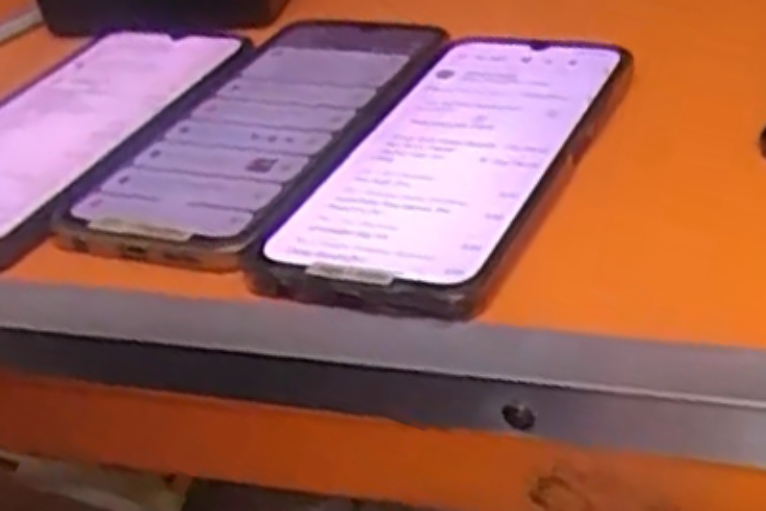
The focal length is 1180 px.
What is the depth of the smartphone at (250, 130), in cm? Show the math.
Opposite edges: (55, 237), (443, 31)
True size parallel to the image plane: about 16.5 cm
Size in pixels = sqrt((443 - 55)^2 + (237 - 31)^2) = 439 px
Distance = focal length * true size / size in pixels = 1180 * 16.5 / 439 = 44.4 cm
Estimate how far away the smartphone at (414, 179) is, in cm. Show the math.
Opposite edges: (255, 290), (629, 54)
True size parallel to the image plane: about 15.3 cm
Size in pixels = sqrt((629 - 255)^2 + (290 - 54)^2) = 442 px
Distance = focal length * true size / size in pixels = 1180 * 15.3 / 442 = 40.8 cm
